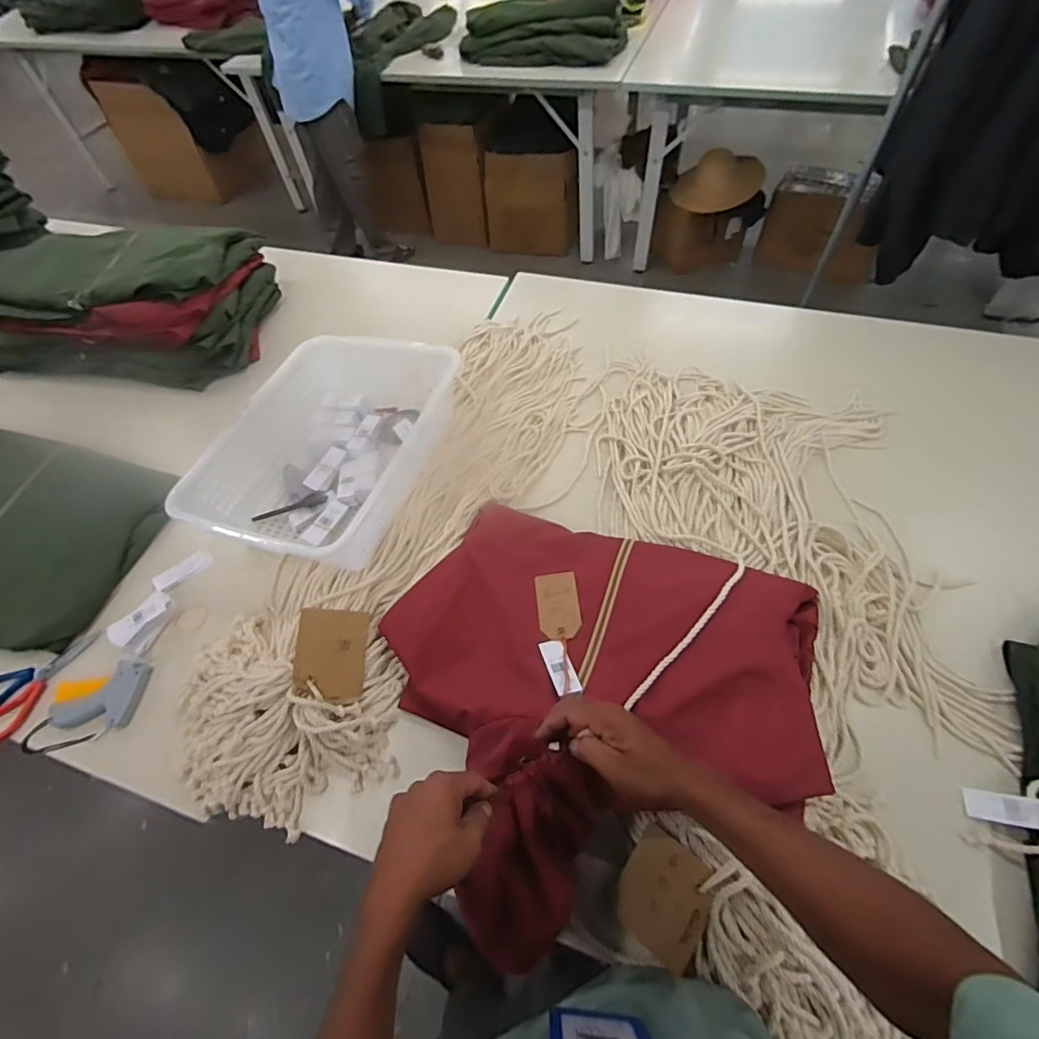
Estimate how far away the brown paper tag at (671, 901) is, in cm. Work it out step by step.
Endpoints: (664, 831), (664, 968)
True size: about 14.3 cm
Size in the image = 968 - 831 = 137 px
Focal length: about 520 px
Distance = focal length * true size / size in the image = 520 * 14.3 / 137 = 54.3 cm
